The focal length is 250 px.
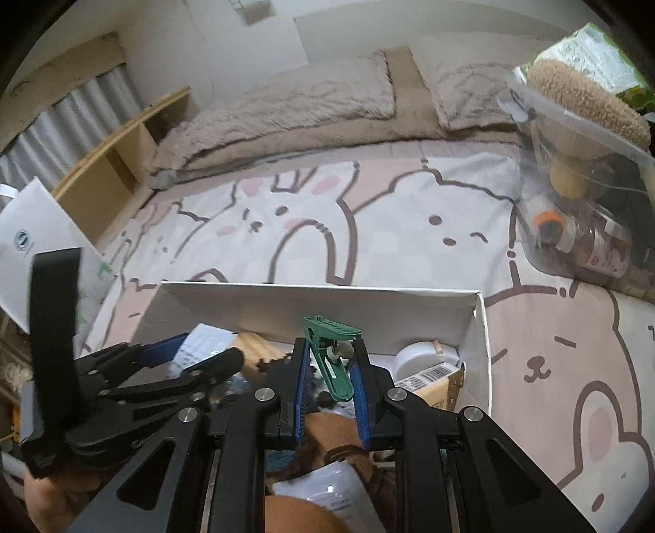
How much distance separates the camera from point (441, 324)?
6.73 inches

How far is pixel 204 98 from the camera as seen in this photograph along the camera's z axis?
0.83 meters

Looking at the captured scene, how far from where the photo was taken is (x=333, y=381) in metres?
0.12

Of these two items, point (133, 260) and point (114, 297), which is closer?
point (114, 297)

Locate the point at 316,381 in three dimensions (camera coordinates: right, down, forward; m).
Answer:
(-0.012, 0.088, 0.213)

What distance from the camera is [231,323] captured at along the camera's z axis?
0.879ft

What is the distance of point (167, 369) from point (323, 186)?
1.265 ft

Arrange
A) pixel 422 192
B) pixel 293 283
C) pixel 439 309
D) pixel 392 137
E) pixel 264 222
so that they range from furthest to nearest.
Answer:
pixel 392 137 → pixel 264 222 → pixel 422 192 → pixel 293 283 → pixel 439 309

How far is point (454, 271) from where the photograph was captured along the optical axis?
275mm

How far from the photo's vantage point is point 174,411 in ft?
0.30

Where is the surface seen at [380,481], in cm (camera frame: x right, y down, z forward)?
(3.7, 14.7, 14.1)

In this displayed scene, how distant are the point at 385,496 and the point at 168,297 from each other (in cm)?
29.1

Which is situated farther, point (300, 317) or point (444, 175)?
point (444, 175)

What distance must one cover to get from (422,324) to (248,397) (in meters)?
0.14

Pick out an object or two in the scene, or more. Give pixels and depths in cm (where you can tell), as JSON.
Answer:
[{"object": "small round white jar", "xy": [422, 357], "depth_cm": 18.6}, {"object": "barcode label", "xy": [432, 377], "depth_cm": 16.2}, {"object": "white paper bag", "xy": [33, 230]}, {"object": "clear plastic tub", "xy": [590, 205]}, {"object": "green clothes peg", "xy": [332, 357], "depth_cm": 11.8}]

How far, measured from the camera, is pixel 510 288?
0.24 meters

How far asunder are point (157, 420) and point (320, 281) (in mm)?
253

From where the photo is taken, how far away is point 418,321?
6.90 inches
